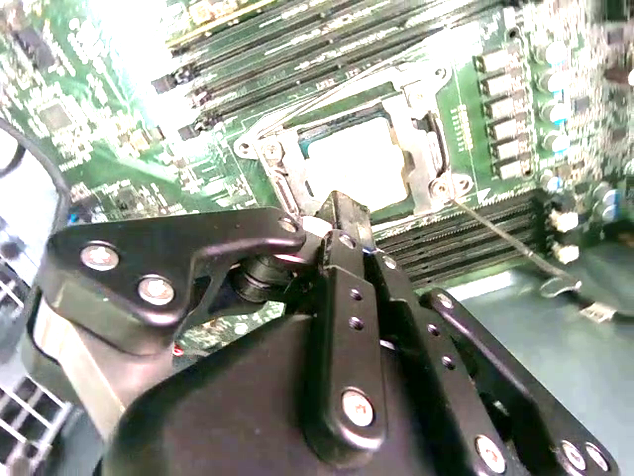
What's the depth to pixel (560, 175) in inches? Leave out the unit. 7.7
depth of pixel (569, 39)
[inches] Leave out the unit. 6.5
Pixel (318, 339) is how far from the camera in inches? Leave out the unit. 3.0
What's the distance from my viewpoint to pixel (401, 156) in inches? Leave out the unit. 7.2
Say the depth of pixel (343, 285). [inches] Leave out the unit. 3.7
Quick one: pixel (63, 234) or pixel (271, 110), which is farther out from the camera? pixel (271, 110)
